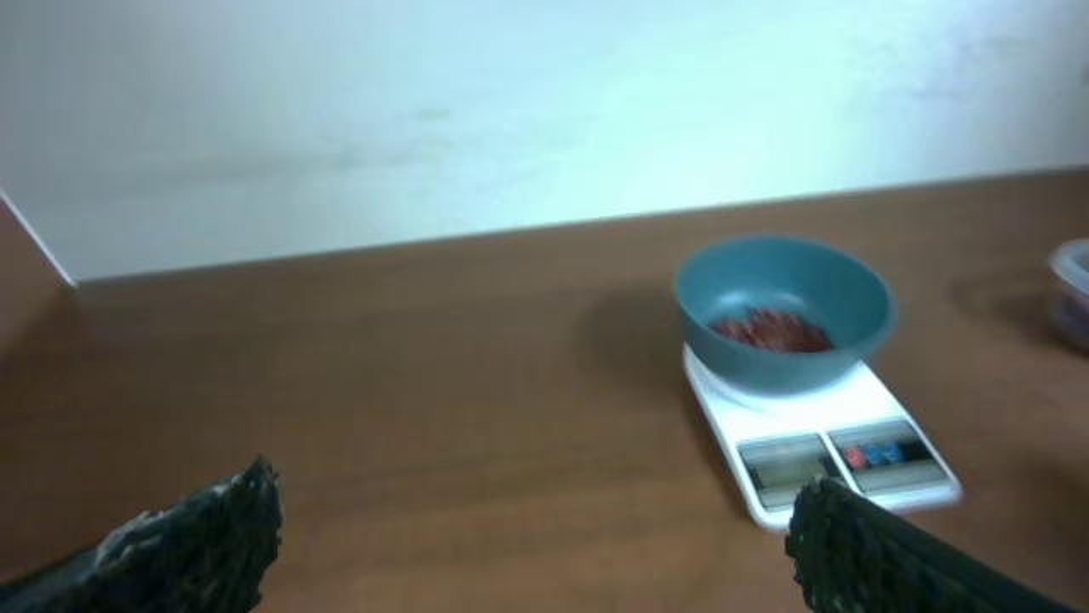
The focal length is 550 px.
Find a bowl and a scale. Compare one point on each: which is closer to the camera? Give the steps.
Bowl: pixel (785, 273), depth ≈ 51.8 cm
Scale: pixel (838, 433), depth ≈ 43.2 cm
Comparison: 43.2 < 51.8
Closer: scale
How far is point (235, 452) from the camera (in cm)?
48.2
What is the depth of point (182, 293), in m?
0.691
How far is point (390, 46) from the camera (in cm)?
61.9
